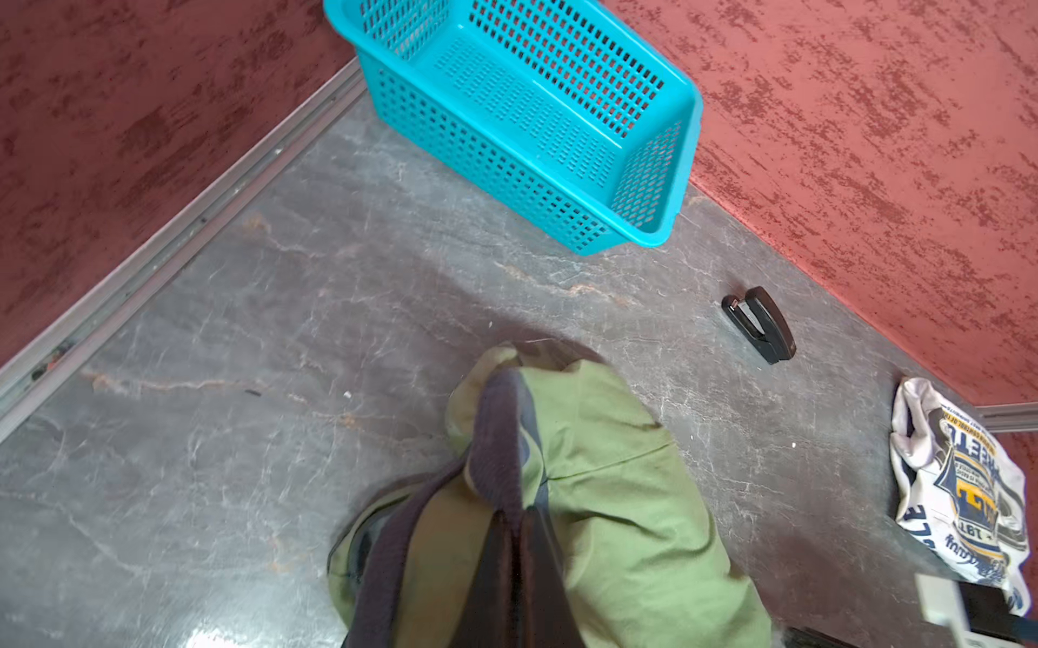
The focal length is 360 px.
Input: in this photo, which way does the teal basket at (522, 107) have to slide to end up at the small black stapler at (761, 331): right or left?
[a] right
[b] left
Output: [a] right
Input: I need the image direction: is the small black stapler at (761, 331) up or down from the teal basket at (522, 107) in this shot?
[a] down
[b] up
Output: [a] down
